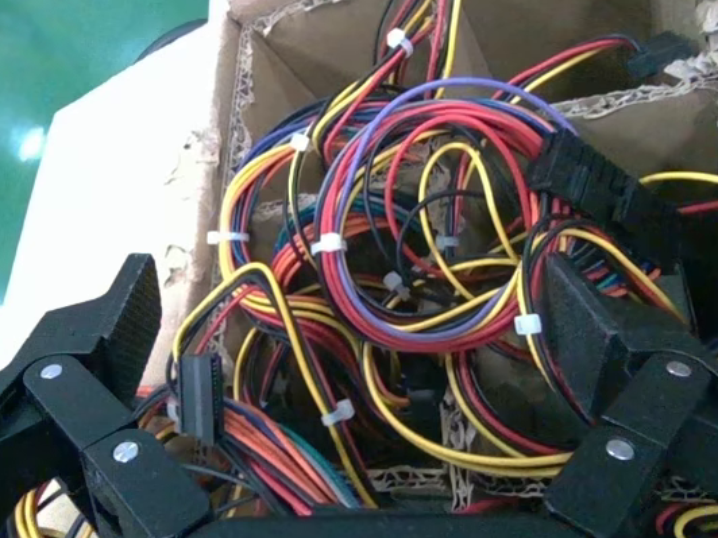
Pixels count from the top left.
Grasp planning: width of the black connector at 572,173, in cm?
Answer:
roughly 1.5 cm
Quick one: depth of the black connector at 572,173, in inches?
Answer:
It's roughly 5.8 in from the lens.
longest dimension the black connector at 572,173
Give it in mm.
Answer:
43 mm end to end.
